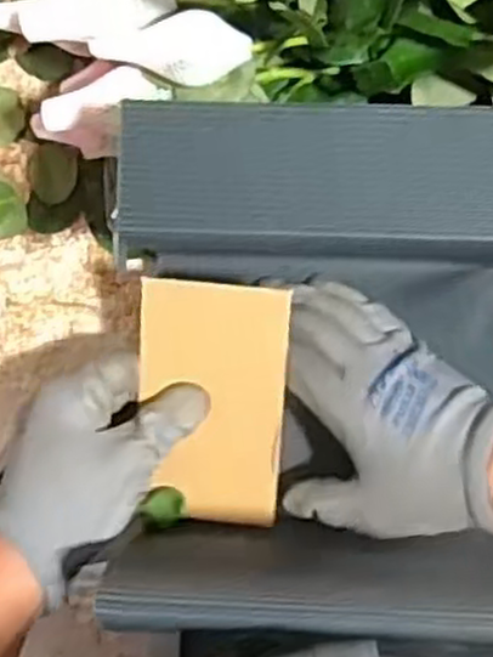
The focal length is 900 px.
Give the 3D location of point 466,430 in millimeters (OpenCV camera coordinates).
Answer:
(113, 51, 474)

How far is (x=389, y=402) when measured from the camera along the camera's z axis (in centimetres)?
47.8

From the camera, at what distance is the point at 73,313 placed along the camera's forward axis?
1.879ft

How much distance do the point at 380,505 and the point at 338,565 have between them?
0.041m

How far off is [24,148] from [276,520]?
276 mm

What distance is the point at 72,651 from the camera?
1.880 ft

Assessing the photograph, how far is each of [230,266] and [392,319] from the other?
0.333 feet

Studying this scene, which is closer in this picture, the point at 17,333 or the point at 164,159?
the point at 164,159

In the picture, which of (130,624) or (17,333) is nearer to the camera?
(130,624)

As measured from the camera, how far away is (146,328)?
0.492 m

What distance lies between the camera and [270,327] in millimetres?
486

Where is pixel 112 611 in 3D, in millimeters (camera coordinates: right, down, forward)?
(-57, 118, 402)

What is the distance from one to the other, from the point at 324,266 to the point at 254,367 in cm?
8.3

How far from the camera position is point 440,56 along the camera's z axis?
0.411 meters

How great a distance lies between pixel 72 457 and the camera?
456 mm

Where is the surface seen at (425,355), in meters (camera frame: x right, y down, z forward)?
(0.099, 0.014, 0.504)

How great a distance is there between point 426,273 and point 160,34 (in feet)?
0.681

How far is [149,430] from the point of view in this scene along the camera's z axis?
1.580 feet

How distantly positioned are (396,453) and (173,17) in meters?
0.249

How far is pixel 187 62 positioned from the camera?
1.431 ft
